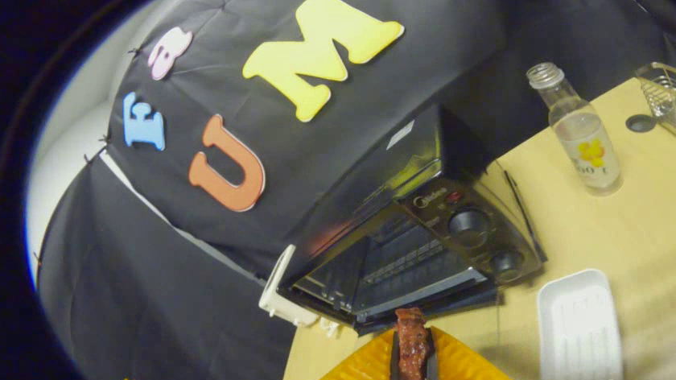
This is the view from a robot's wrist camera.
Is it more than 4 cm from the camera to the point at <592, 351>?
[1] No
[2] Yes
2
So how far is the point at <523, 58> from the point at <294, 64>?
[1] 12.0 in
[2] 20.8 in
2
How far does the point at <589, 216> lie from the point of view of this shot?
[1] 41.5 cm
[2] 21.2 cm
2
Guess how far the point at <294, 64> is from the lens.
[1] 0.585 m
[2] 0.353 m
1
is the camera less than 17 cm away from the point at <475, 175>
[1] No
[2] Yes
1
